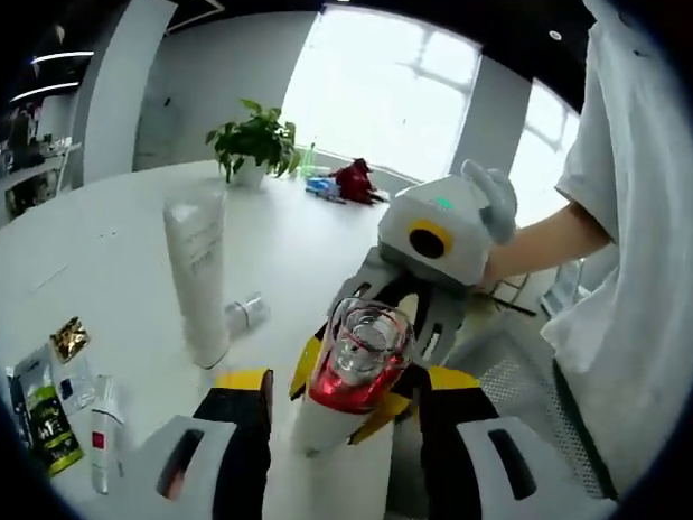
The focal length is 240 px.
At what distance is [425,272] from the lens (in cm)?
15.6

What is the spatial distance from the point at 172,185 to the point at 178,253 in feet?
2.64

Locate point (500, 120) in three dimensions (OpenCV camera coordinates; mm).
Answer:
(1551, -1406, 1698)

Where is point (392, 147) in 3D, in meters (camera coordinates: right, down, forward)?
(0.446, -1.096, 2.098)

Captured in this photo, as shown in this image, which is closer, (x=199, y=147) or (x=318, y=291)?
(x=318, y=291)

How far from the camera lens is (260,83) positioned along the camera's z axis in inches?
73.35

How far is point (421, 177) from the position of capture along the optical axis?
7.152 feet

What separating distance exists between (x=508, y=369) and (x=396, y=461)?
0.469 ft

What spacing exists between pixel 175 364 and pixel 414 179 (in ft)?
7.66

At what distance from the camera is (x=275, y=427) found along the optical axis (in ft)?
0.57

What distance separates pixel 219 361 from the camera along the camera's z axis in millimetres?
217

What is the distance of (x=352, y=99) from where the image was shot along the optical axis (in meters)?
1.94

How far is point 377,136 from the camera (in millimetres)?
2072

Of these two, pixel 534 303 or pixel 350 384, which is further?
pixel 534 303

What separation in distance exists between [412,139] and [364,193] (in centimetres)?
138.5

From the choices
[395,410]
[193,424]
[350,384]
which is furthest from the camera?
[395,410]

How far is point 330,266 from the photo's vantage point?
48.5 centimetres

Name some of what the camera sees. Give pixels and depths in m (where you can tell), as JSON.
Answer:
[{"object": "small clear bottle", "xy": [246, 316]}, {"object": "white table", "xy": [105, 245]}, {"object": "tall white tube", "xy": [195, 274], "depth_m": 0.135}, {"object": "gold sachet", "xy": [69, 339]}, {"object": "pump bottle", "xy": [353, 359], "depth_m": 0.096}, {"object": "potted plant", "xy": [252, 144], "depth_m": 0.739}]
